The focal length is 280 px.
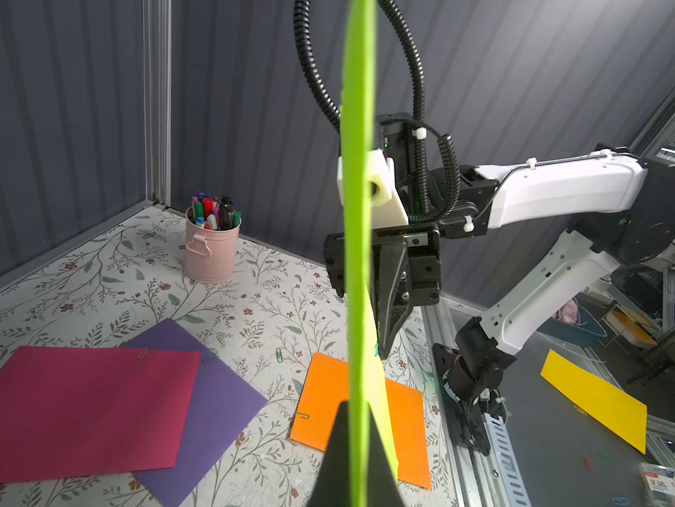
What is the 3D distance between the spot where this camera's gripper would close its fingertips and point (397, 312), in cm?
15.6

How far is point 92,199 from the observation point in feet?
1.945

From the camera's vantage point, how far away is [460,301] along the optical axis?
811 millimetres

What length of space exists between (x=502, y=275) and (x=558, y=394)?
286mm

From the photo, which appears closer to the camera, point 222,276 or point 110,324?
point 110,324

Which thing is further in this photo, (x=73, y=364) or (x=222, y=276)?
(x=222, y=276)

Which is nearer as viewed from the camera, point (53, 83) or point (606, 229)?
point (606, 229)

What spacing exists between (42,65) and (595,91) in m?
0.948

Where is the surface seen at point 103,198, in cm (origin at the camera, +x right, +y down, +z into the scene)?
(-48.7, -10.8, 62.2)

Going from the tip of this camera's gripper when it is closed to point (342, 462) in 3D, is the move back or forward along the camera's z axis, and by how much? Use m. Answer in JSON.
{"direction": "back", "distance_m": 0.027}

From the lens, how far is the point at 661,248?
34.2 cm

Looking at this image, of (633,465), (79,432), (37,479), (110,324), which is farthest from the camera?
(633,465)

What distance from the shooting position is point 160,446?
0.346 m

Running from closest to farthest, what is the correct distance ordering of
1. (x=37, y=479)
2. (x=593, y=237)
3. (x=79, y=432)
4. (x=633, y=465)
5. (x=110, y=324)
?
1. (x=37, y=479)
2. (x=79, y=432)
3. (x=593, y=237)
4. (x=110, y=324)
5. (x=633, y=465)

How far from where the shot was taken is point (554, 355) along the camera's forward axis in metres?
0.732

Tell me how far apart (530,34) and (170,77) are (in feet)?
2.407

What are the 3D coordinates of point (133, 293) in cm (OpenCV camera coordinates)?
(-34.3, 6.3, 50.1)

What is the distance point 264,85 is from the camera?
61.5 cm

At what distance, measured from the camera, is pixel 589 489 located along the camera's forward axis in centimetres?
46.3

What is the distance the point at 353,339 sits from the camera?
0.072m

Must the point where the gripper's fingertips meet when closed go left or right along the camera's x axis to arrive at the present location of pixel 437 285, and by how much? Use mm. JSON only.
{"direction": "right", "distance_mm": 89}

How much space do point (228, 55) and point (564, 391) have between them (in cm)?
101.7

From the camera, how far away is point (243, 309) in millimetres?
546

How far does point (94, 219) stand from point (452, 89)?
781mm

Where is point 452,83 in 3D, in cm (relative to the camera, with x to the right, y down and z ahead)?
(23.5, -32.3, 56.5)

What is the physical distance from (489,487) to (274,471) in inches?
12.79

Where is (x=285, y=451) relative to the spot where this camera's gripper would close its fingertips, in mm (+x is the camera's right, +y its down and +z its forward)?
(-73, 195, 285)
